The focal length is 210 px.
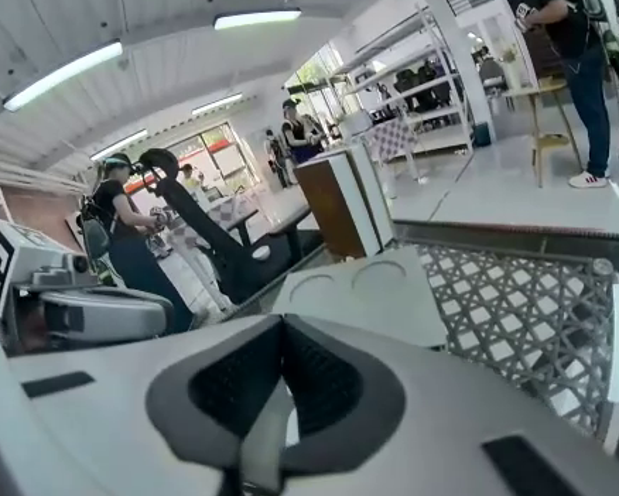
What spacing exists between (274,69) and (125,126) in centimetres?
333.0

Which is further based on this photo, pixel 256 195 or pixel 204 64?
pixel 256 195

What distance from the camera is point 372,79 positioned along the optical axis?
8.507 ft

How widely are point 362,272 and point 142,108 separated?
14.568 ft

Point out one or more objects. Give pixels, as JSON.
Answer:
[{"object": "pale strip", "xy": [266, 448]}]

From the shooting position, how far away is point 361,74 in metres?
2.775

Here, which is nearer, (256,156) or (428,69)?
(428,69)

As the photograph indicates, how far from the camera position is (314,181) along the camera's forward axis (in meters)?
0.410

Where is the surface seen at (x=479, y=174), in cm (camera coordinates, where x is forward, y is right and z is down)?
(182.1, 177.4, -68.0)

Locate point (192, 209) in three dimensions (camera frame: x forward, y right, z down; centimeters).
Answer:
(70.5, -42.8, -13.1)

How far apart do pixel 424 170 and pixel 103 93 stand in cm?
450.9

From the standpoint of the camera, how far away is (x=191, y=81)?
2.677 meters

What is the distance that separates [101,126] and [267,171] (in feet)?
11.284

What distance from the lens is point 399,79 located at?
2.739 metres

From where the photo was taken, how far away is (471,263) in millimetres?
320

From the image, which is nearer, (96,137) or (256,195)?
(96,137)

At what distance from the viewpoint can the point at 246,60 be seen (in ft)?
9.224

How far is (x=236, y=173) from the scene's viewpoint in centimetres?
437.9
